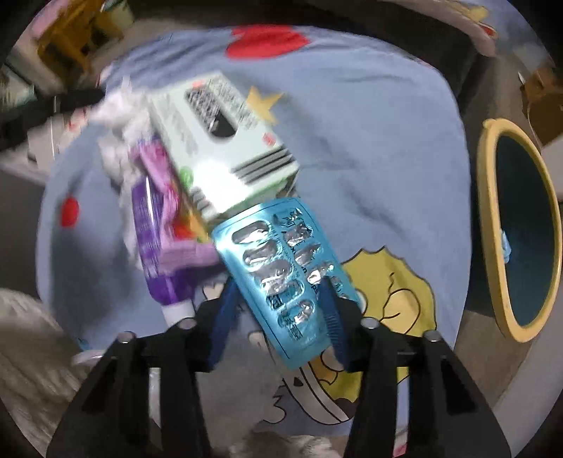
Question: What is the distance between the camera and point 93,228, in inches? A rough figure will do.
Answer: 6 in

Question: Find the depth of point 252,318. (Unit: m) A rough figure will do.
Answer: 0.14 m

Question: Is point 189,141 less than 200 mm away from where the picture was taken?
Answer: yes

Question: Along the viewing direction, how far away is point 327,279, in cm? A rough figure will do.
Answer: 11 cm

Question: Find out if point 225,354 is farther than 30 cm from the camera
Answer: no

